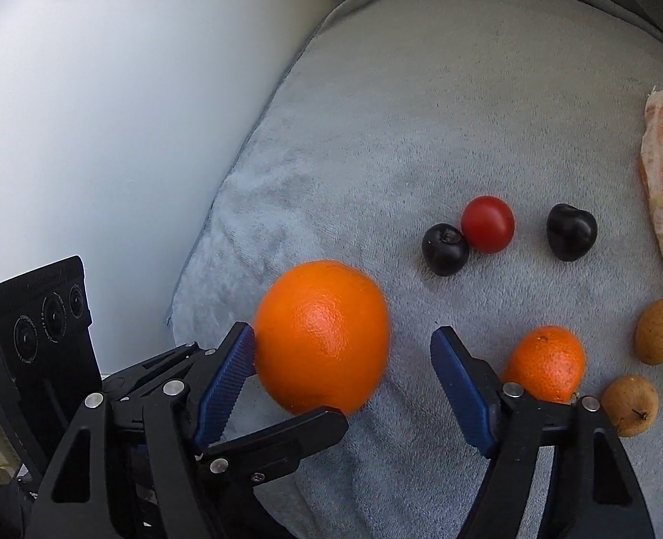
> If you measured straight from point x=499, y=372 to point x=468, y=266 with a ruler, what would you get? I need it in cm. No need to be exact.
5 centimetres
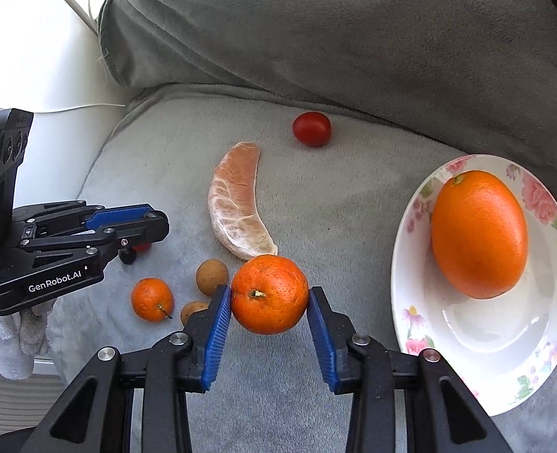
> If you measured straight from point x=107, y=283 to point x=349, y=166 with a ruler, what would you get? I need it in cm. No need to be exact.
27 centimetres
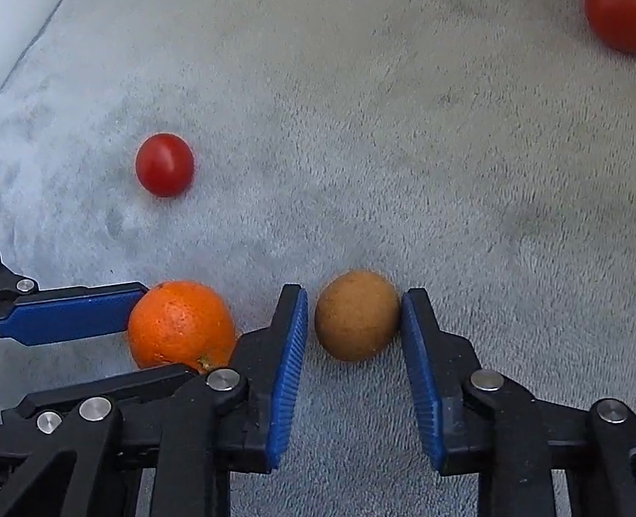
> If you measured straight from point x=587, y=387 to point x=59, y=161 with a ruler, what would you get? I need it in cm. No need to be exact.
26 centimetres
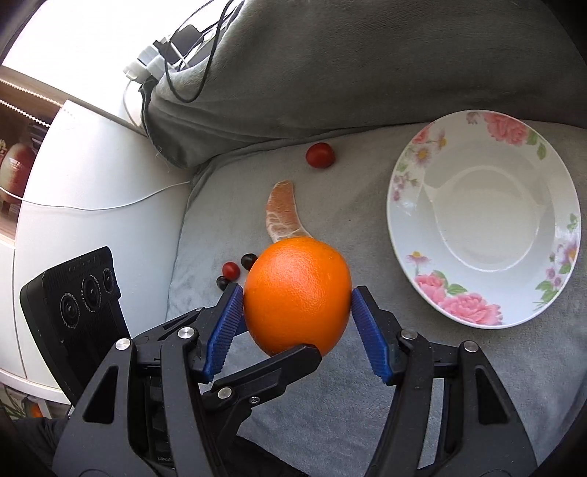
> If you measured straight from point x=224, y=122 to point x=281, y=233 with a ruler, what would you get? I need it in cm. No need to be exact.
18 centimetres
